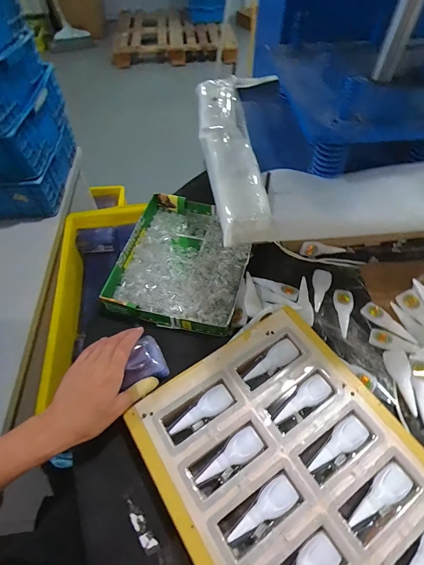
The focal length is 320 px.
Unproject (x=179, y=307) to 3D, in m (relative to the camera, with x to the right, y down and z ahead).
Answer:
(-0.051, 0.040, 0.502)

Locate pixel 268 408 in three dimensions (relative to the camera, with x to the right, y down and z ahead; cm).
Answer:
(7.1, 15.8, 40.0)

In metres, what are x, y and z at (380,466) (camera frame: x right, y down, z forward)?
(0.193, 0.210, 0.363)

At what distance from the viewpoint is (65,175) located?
3.149 ft

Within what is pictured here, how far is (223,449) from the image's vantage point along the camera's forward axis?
0.376m

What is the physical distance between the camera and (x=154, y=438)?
37.9 centimetres

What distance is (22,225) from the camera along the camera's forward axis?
3.144ft

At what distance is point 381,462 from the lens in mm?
365

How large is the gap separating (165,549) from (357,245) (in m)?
0.538

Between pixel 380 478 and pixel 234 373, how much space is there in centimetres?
20.0

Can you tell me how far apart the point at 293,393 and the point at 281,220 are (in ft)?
0.740

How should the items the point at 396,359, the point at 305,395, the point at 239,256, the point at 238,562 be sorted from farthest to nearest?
1. the point at 239,256
2. the point at 396,359
3. the point at 305,395
4. the point at 238,562

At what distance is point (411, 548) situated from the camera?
0.324m

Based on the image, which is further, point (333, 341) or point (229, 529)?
point (333, 341)

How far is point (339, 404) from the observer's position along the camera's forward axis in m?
0.400

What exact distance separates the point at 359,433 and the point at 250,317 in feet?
0.665

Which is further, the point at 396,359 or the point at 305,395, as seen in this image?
the point at 396,359

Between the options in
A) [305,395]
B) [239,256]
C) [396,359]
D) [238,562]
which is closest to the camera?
[238,562]

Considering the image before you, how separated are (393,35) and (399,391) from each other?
0.482m

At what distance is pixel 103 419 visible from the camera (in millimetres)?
369

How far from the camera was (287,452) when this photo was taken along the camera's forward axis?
37.1cm

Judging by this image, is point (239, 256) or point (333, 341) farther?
point (239, 256)

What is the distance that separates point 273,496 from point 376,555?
0.109 meters
